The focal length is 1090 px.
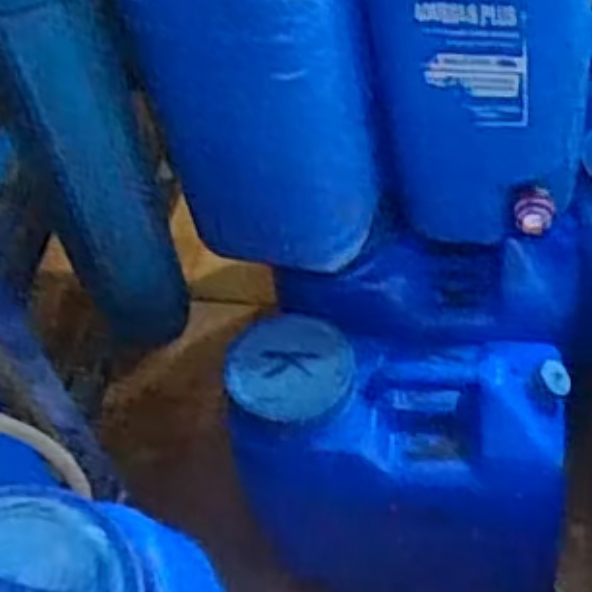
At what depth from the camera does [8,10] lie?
904 mm

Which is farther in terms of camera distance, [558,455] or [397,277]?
[397,277]

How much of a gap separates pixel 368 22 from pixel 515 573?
638 millimetres

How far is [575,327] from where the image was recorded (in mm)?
1170

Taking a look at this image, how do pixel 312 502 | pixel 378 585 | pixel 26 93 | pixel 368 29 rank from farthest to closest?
pixel 378 585
pixel 312 502
pixel 26 93
pixel 368 29

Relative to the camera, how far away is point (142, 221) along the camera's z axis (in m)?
1.121

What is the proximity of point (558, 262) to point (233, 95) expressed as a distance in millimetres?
389

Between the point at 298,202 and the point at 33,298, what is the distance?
0.307 metres

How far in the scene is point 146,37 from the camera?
0.928 m

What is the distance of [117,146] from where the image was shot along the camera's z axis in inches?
41.10

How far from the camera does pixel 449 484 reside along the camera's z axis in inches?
41.37

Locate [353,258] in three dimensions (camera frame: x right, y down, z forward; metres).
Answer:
(0.060, -0.039, 1.128)

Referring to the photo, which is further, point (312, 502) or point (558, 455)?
point (312, 502)

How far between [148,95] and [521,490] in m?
0.506

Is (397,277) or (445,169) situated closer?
(445,169)

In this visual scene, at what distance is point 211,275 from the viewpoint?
1.673 metres

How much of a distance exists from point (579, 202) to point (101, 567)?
0.797 metres

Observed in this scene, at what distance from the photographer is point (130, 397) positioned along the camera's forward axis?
151.0cm

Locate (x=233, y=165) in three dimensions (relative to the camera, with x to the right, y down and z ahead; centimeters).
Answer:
(-5.7, -12.2, 104.0)

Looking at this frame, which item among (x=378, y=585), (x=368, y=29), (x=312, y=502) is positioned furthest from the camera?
(x=378, y=585)

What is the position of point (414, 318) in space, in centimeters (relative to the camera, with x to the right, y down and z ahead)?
(12.7, 2.4, 115.9)

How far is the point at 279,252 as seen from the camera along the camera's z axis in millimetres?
1127

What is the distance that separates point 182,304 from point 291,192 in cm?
25.6
